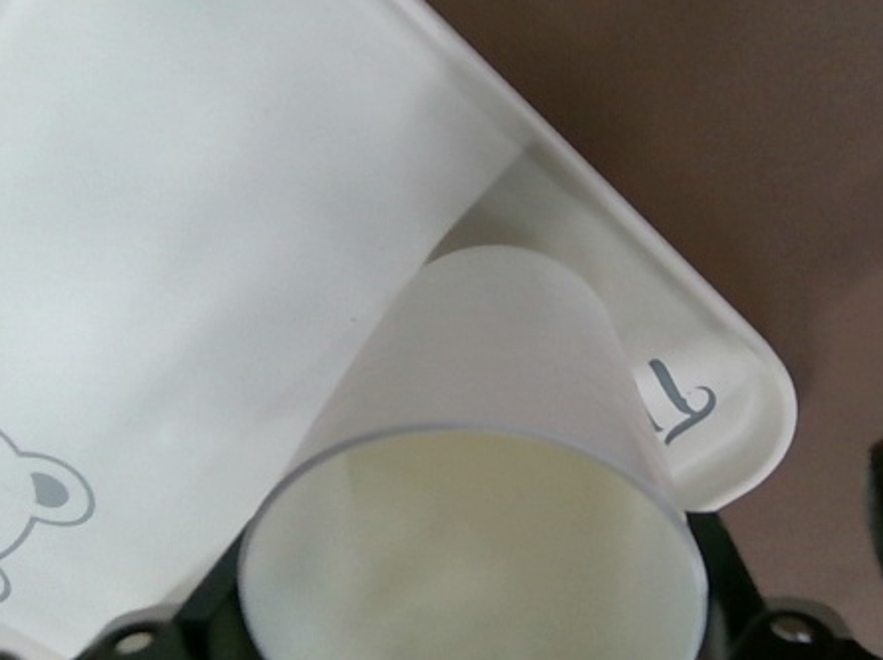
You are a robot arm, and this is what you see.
Prompt: Align with the tray seen at (195, 133): left or right? Reply in plain English.
Response: To bring the tool in line with the tray seen at (195, 133), nudge it left.

Prompt: How far does the arm still need to advance before the fingertips are even with the tray seen at (195, 133)? A rough figure will do. Reply in plain English.
Response: In the gripper's forward direction, the gap from the tips to the tray seen at (195, 133) measures 25 mm.

Prompt: Tell me the gap between the fingertips and the cup seen at (473, 557). A rough figure will do. Reply in plain English.
Response: The gap from the gripper tips to the cup seen at (473, 557) is around 12 mm.

